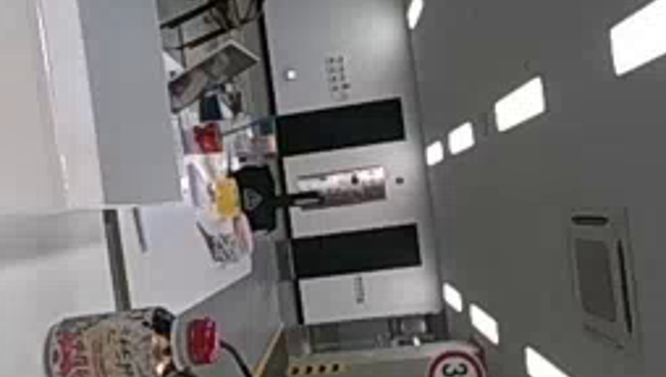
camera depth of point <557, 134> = 4.20 meters.
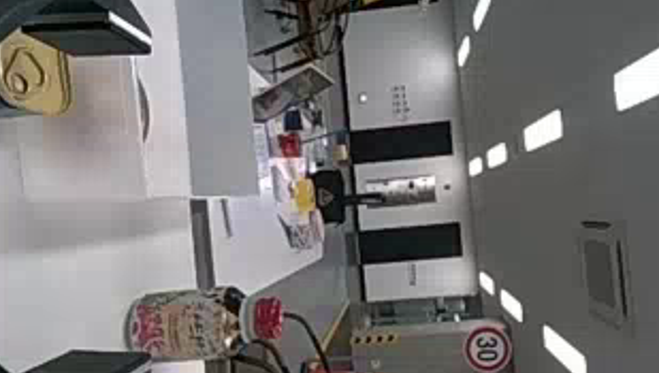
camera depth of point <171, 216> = 0.54 meters.
